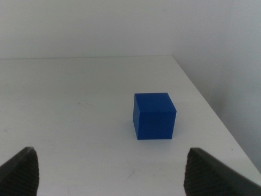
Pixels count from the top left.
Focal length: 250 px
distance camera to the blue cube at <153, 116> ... 342 millimetres.
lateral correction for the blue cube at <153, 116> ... Right.
